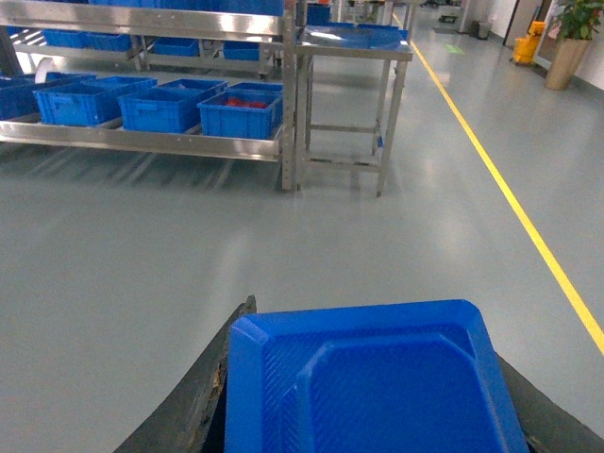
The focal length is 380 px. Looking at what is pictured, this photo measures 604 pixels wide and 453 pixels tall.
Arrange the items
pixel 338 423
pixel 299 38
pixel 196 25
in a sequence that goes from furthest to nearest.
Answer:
pixel 299 38
pixel 196 25
pixel 338 423

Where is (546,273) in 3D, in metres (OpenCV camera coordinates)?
(1.074, 0.169, 1.723)

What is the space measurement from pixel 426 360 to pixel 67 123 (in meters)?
2.35

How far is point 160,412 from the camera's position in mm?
65

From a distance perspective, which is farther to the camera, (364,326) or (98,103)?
(98,103)

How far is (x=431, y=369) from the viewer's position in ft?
0.21

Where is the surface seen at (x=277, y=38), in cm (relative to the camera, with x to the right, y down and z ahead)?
(-14.1, -86.0, 164.6)

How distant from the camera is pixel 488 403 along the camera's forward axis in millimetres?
62

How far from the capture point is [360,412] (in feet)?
0.20

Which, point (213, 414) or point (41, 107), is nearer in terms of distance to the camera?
point (213, 414)

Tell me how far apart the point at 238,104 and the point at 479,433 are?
230.3 cm

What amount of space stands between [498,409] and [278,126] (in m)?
2.11

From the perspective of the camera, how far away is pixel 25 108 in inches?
78.60

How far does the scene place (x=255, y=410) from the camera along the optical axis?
6.1cm

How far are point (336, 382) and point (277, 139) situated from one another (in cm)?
192.8

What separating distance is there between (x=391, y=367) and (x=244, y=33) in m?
1.76

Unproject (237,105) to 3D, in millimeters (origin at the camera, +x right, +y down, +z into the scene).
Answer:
(-418, -751, 2179)

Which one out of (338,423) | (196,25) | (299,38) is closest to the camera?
(338,423)

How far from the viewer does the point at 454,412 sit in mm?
61

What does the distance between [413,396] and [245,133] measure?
191.5 cm

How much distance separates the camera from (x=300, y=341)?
0.07 metres

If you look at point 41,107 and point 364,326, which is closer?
point 364,326

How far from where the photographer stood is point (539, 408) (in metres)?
0.07
